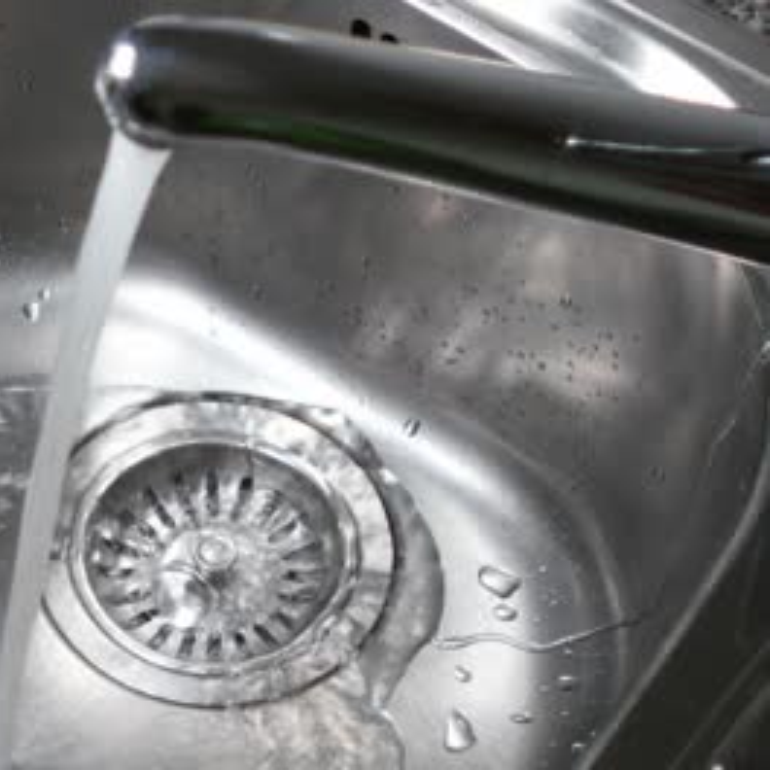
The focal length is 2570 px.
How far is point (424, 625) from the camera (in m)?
0.835
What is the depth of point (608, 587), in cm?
83.3
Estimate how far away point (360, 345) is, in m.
0.877
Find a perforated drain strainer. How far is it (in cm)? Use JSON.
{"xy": [220, 552], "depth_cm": 85.0}
